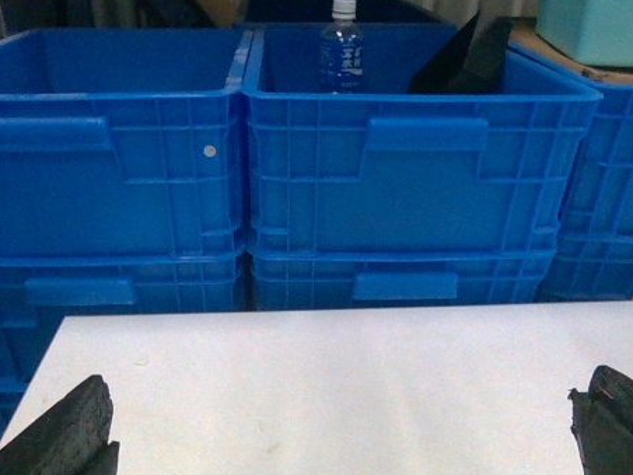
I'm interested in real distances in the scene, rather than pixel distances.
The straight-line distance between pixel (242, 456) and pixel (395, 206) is 26.6 centimeters.
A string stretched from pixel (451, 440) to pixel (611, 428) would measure 35.8 centimeters.
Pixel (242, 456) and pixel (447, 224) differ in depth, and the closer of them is pixel (242, 456).
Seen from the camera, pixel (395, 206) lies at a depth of 54.0 centimeters.
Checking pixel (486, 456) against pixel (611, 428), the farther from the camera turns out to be pixel (486, 456).
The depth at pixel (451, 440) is 42.1 centimeters.
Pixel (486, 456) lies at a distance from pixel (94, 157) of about 39.5 centimeters.
